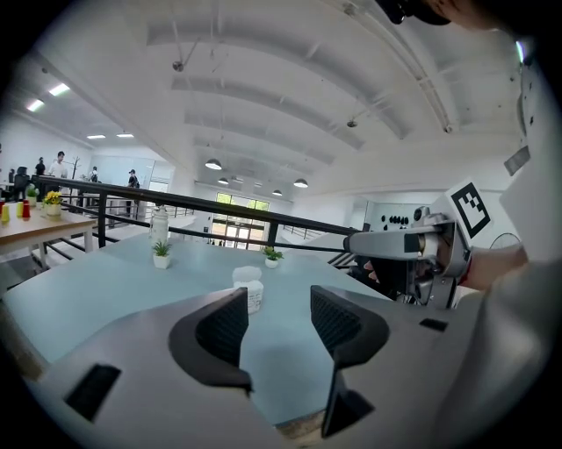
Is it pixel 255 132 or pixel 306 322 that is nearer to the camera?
pixel 306 322

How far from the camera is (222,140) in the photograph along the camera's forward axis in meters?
4.314

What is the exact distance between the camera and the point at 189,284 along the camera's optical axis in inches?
13.17

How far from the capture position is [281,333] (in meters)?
0.248

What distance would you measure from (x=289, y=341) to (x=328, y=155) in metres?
5.535

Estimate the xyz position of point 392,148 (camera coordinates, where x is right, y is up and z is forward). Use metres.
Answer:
(3.223, 2.219, 2.851)

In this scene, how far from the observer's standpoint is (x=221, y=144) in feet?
14.901

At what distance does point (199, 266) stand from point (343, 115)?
4120 mm

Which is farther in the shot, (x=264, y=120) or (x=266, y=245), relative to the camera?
(x=264, y=120)

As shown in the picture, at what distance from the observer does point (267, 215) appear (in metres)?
0.944

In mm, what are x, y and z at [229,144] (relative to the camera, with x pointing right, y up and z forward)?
(-2033, 3176, 4541)

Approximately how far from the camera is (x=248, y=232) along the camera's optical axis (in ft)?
23.972

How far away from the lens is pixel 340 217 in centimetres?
468.2

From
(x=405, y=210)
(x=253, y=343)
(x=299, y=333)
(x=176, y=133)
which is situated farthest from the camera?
(x=405, y=210)

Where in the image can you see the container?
[250,294]

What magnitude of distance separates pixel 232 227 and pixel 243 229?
70.8cm

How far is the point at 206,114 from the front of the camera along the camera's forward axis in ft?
10.020

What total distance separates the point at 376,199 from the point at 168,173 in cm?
816.6
